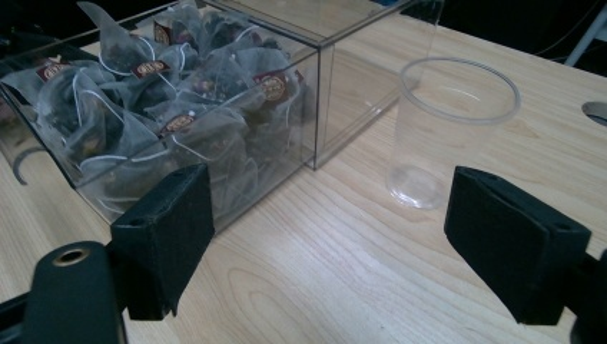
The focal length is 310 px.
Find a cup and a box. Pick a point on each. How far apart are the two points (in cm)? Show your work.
Cup: pixel (460, 98), depth ≈ 22.1 cm
Box: pixel (268, 125), depth ≈ 20.3 cm
Offset across the image ≈ 13.7 cm
Depth offset = 22.1 - 20.3 = 1.8 cm
Total distance = sqrt(offset across the image^2 + depth offset^2) = sqrt(13.7^2 + 1.8^2) = 13.8 cm
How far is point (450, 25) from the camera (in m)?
1.690
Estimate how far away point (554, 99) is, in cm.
33.8
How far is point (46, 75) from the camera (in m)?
0.201
